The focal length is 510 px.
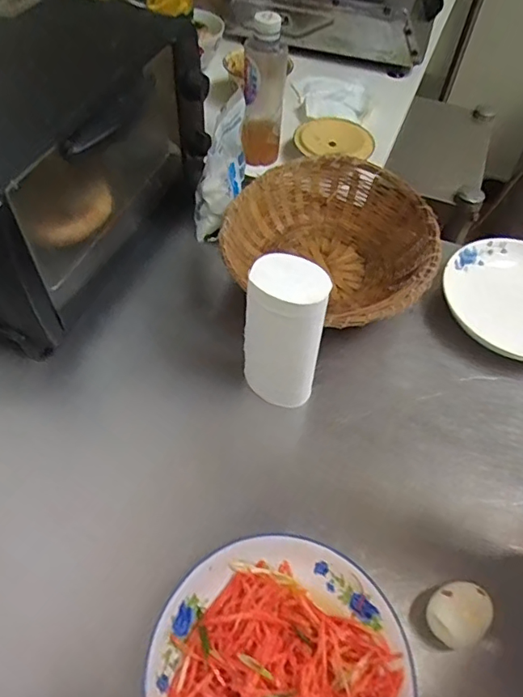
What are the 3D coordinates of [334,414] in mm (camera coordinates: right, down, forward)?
(74, 67, 523)

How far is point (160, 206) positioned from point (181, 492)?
1.258ft

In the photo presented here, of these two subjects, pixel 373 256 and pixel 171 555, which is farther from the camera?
pixel 373 256

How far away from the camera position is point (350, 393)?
54.2cm

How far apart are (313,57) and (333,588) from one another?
2.673 ft

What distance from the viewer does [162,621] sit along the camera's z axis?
0.376m

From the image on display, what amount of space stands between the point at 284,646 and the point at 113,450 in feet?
0.754

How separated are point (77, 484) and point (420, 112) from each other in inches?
33.88

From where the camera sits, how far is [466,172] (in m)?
1.047

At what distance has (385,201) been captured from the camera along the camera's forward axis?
63.1cm

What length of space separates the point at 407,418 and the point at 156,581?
0.285 metres

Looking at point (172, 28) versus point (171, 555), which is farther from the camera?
point (172, 28)

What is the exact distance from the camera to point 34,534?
0.451 m

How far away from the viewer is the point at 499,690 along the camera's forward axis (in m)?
0.569

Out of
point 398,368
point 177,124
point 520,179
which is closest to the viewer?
point 398,368

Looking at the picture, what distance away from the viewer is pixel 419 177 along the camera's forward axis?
1111 mm

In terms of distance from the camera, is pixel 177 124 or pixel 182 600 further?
pixel 177 124

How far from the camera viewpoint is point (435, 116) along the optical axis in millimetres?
939

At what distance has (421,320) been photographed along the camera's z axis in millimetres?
594

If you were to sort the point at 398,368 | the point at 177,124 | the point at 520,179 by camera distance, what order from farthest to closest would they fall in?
the point at 520,179, the point at 177,124, the point at 398,368

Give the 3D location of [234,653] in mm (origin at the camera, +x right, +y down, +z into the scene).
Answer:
(-19, 220, 371)

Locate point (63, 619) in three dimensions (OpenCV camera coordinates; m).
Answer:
(-0.161, 0.221, 0.418)

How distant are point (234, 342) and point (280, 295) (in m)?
0.165
